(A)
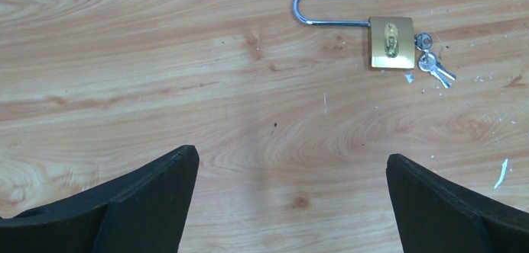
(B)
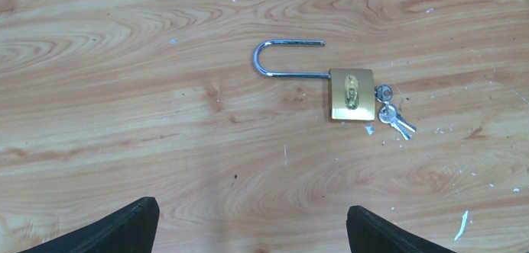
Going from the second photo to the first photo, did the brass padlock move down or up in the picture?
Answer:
up
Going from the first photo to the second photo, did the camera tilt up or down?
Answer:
up
